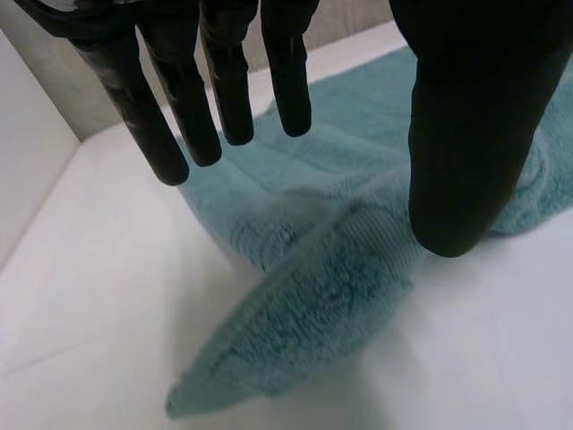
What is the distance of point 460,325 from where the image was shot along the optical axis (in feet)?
0.65

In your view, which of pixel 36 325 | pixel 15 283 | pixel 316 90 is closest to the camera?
pixel 36 325

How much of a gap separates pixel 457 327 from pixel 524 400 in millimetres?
44

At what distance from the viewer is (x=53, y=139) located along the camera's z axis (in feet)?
1.84

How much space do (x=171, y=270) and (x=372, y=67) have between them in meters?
0.43

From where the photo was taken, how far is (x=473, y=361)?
183 mm

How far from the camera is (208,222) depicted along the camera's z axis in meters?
0.33

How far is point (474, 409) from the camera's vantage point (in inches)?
6.56

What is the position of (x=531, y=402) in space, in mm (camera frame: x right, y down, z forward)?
(114, 87, 163)

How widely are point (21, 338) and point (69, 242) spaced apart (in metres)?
0.11

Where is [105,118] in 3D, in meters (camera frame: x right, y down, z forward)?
(-0.344, -0.187, 0.658)

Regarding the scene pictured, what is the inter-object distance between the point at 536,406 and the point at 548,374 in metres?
0.02

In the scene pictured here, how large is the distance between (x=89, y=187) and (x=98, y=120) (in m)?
0.26

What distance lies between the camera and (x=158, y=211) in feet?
1.19

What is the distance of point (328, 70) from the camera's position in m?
0.58

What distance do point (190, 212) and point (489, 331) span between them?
267 mm

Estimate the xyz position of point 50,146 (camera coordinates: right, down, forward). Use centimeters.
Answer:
(-36.9, -11.2, 54.3)

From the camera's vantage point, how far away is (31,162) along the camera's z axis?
48.1 centimetres

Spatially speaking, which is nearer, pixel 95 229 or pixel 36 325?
pixel 36 325

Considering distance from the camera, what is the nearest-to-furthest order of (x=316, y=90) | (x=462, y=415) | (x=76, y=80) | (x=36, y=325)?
(x=462, y=415) < (x=36, y=325) < (x=316, y=90) < (x=76, y=80)

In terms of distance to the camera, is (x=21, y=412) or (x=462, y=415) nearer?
(x=462, y=415)

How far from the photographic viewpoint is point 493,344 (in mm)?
187
